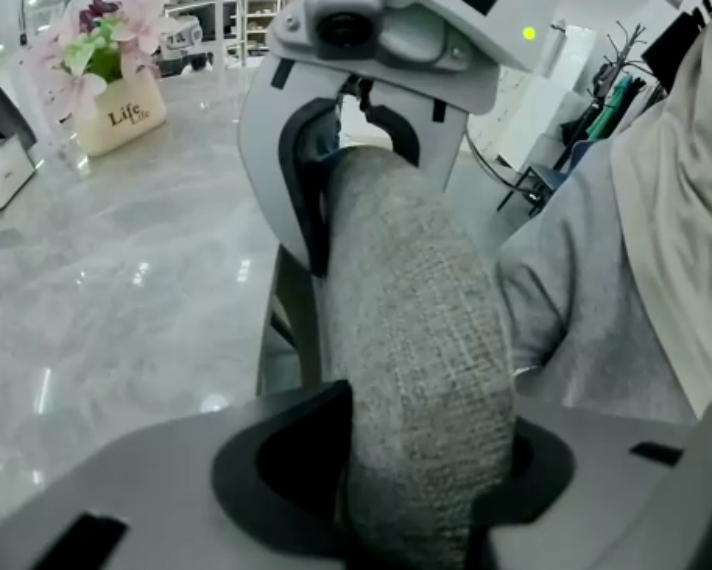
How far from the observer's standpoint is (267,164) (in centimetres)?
11.9

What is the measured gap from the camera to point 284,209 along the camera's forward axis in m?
0.13

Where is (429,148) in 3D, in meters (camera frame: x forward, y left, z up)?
(0.116, -0.039, 0.077)

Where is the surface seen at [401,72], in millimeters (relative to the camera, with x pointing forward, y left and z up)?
(93, -19, 109)

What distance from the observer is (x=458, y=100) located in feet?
0.32

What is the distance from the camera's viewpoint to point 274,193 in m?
0.12

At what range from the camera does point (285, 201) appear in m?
0.13

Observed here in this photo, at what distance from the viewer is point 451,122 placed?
10.7cm

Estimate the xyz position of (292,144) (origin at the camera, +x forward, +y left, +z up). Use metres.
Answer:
(0.117, 0.037, 0.076)

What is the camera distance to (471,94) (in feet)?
0.31

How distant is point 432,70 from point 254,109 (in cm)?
9.7

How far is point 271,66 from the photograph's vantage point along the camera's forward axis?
96mm

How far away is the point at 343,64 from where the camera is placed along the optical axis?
0.09 meters
